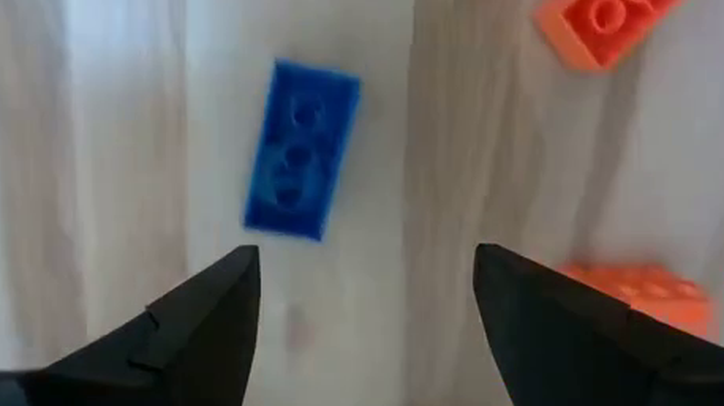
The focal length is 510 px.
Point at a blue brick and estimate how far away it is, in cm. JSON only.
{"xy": [302, 149], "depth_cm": 19.0}
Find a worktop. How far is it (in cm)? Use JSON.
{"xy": [48, 130], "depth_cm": 19.5}
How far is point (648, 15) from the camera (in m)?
0.192
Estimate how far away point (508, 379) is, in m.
0.090
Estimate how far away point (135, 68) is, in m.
0.193
